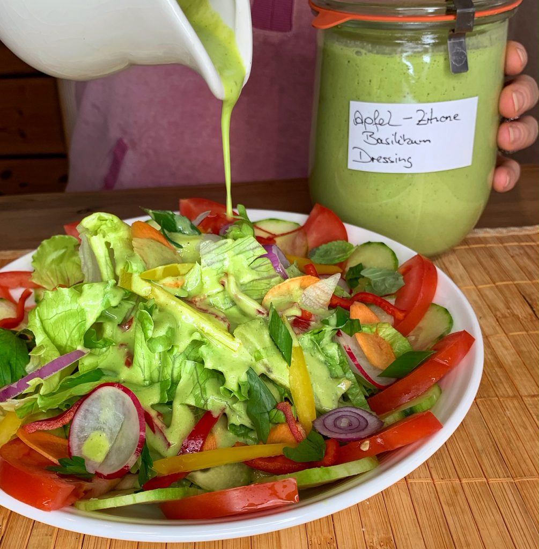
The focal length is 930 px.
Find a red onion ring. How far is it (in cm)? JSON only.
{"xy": [347, 424], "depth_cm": 42.9}
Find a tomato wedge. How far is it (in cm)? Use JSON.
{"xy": [234, 501], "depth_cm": 38.9}
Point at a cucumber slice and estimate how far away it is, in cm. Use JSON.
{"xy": [136, 498], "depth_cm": 39.3}
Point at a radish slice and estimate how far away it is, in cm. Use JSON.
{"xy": [109, 430], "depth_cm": 41.4}
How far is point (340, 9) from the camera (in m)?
0.513
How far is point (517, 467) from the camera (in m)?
0.453
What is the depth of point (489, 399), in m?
0.497
